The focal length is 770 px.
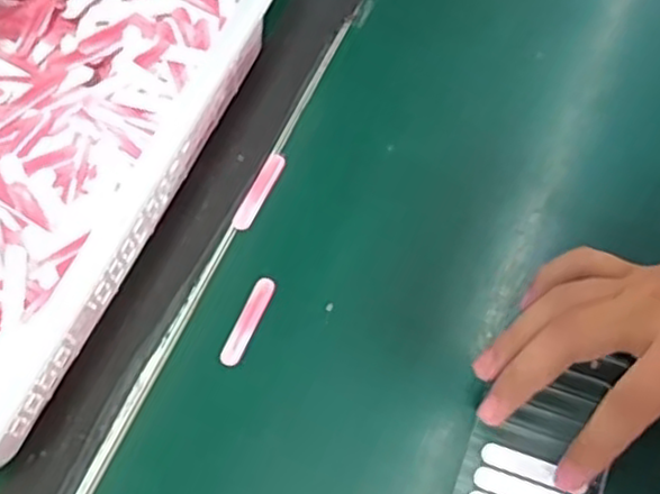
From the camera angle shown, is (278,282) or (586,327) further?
(278,282)

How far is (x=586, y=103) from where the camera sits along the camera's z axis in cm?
46.6

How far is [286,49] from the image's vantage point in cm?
50.0

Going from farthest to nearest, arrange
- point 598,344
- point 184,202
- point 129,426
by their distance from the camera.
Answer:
point 184,202 → point 129,426 → point 598,344

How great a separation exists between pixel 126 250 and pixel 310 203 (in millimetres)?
103

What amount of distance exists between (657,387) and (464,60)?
0.25m

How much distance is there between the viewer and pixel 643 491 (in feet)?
1.17

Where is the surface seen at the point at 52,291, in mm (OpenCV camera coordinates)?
(-148, 24, 429)

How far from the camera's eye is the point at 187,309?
42.6 centimetres

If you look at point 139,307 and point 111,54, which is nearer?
point 139,307

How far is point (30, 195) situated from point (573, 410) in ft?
1.04

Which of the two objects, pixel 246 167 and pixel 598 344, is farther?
pixel 246 167

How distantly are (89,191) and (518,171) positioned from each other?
0.24 metres

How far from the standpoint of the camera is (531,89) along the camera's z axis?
46.9 cm

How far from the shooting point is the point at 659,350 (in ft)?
1.04

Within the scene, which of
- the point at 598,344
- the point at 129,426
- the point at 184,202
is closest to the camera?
the point at 598,344

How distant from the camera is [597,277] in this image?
0.35 m

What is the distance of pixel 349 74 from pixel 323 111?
0.03 m

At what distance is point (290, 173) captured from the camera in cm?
45.4

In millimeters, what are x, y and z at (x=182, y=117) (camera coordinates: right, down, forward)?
(-85, -75, 460)

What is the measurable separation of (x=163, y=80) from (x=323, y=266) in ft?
0.49

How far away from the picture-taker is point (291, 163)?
45.7cm

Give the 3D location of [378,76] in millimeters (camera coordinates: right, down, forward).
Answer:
(30, -105, 479)
